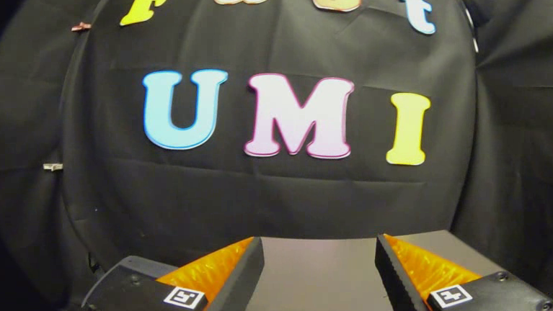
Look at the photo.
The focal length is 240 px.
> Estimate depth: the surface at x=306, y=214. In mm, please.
~803 mm
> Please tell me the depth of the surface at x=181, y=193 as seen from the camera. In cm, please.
~79.3 cm
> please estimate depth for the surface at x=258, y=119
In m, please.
~0.779 m
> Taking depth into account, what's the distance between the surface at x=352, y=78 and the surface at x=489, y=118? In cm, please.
~61.9 cm
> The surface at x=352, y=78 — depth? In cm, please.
~75.4 cm
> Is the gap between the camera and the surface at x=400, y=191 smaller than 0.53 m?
No
